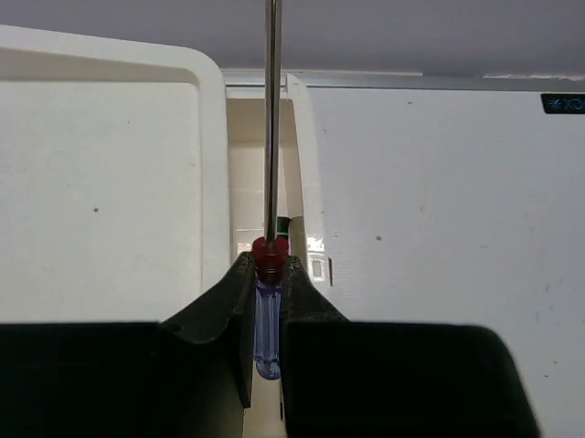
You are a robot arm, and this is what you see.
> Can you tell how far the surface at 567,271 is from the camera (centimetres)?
About 47.4 centimetres.
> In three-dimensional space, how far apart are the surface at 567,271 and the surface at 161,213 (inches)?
About 20.7 inches.
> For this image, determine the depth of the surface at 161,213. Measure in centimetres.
About 20.3 centimetres.
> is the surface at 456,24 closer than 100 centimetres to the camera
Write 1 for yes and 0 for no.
1
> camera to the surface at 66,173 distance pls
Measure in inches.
About 8.0 inches.
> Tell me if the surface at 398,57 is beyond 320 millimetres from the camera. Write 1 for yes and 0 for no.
1
